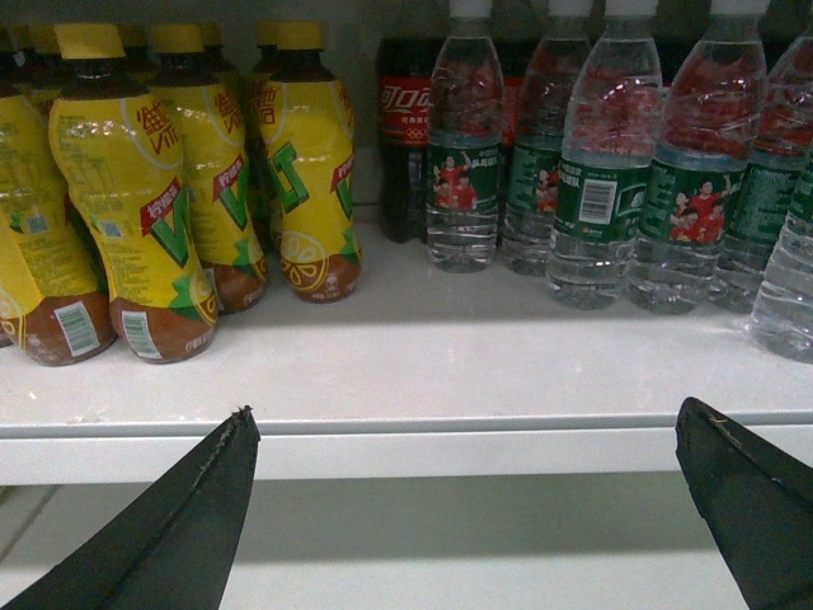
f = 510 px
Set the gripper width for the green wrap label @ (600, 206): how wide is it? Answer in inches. Approximately 2.4 inches
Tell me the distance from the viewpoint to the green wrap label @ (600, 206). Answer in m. Approximately 0.370 metres
